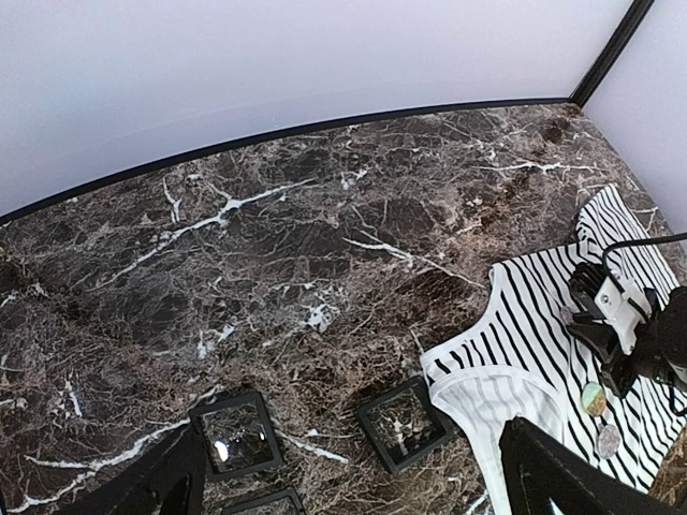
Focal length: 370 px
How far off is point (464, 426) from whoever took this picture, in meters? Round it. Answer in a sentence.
The depth of point (464, 426) is 0.32 m.

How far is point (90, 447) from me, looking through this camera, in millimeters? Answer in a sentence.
Point (90, 447) has a depth from the camera of 260 mm.

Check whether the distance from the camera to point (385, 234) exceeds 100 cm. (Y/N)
N

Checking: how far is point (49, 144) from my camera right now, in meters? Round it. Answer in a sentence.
The camera sees point (49, 144) at a depth of 0.33 m.

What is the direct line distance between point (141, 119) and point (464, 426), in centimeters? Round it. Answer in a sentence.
A string stretched from point (141, 119) to point (464, 426) would measure 49 cm.

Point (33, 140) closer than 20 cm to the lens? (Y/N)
N

